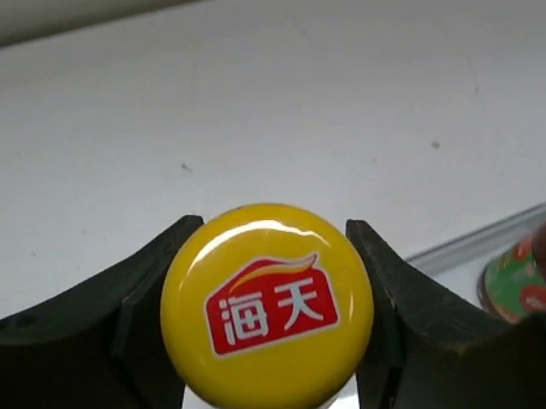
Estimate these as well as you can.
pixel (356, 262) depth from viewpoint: 86 millimetres
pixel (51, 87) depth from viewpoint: 436 millimetres
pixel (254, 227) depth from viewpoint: 84 millimetres
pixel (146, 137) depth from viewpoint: 419 millimetres
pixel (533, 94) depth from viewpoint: 446 millimetres
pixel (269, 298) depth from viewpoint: 80 millimetres
